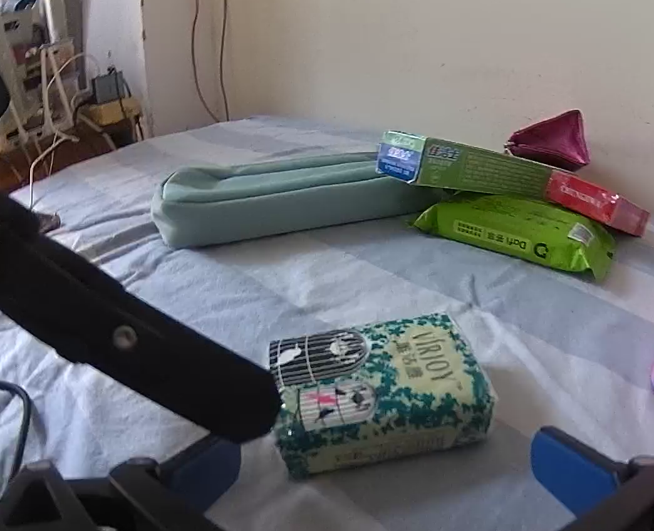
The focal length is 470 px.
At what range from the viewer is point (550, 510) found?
0.140 metres

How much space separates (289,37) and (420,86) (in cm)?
26.6

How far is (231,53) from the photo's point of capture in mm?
814

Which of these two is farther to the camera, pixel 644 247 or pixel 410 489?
pixel 644 247

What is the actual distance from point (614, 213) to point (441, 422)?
246 mm

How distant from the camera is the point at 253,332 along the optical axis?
250 millimetres

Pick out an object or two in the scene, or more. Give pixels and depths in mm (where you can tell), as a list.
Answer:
- magenta coin purse [552,141]: 383 mm
- green wipes pack [517,235]: 293 mm
- red box [599,200]: 306 mm
- toothpaste box [461,163]
- green-and-white VIRIOY tissue pack [380,394]: 160 mm
- mint pouch [280,194]

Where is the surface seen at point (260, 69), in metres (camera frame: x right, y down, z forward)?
(-0.126, -0.350, 0.775)

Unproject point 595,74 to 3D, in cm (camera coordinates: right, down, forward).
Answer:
(26.4, -20.8, 39.3)

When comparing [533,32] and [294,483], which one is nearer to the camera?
[294,483]

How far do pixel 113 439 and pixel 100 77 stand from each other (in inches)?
31.52

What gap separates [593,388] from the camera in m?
0.192

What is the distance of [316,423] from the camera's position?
0.153 metres

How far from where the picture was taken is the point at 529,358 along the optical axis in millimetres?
216

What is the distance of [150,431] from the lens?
19.1cm

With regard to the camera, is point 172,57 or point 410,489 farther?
point 172,57

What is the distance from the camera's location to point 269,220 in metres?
0.331

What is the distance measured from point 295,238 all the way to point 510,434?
220mm
